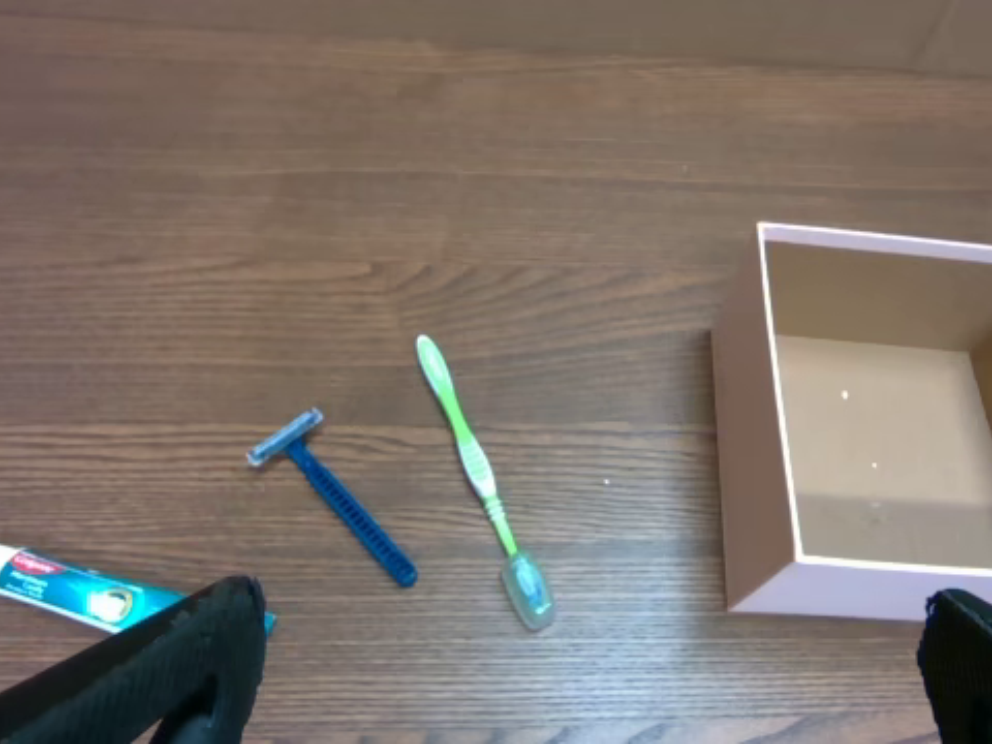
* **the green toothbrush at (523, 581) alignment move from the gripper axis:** left by 37 mm; down by 171 mm
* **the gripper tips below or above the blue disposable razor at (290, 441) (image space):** below
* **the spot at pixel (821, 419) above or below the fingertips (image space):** above
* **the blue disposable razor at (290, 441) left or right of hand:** left
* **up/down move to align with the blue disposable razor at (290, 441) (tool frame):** down by 123 mm
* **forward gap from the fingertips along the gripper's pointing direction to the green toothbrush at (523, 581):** 187 mm
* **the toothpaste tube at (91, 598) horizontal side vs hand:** left
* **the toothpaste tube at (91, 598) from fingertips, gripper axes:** left by 235 mm; down by 158 mm; forward by 160 mm
